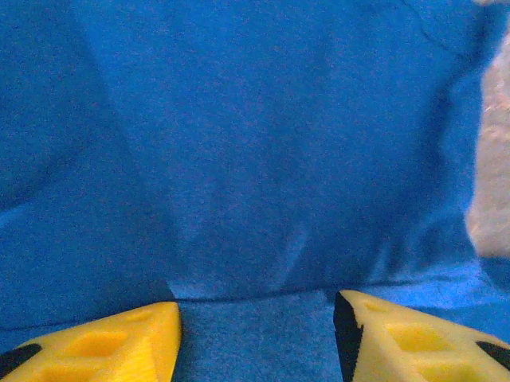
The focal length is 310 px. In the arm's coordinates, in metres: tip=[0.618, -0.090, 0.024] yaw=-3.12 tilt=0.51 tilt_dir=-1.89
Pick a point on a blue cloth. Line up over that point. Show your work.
Blue cloth: at (241, 155)
Spot straight below the gripper: (252, 303)
Error right in the picture ≈ -0.003 m
Error up in the picture ≈ 0.046 m
Picture right, in the arm's axes = (cos(yaw), sin(yaw)) = (cos(-3.12), sin(-3.12)) = (-1.000, -0.022)
Picture up, in the arm's axes = (-sin(yaw), cos(yaw)) = (0.022, -1.000)
Move = error right · picture right + error up · picture up = -0.003 · (-1.000, -0.022) + 0.046 · (0.022, -1.000) = (0.004, -0.046) m
New position = tip + move = (0.618, -0.090) + (0.004, -0.046) = (0.622, -0.136) m
Distance to move = √(0.004² + (-0.046)²) = 0.046 m
Lined up before the move (within 0.02 m)? 0.046 ≥ 0.02, so no
